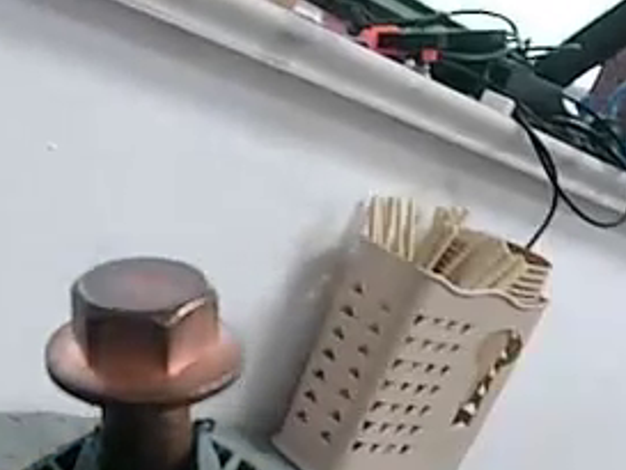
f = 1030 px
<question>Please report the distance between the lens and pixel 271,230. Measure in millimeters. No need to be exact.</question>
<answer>664 mm</answer>
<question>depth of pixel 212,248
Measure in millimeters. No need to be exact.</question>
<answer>638 mm</answer>
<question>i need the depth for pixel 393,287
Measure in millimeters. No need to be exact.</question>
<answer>672 mm</answer>
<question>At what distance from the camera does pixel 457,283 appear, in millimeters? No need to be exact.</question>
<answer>714 mm</answer>
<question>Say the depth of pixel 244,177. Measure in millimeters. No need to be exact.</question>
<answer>633 mm</answer>
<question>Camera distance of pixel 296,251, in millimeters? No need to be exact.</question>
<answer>688 mm</answer>
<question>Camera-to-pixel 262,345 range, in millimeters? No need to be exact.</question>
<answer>701 mm</answer>
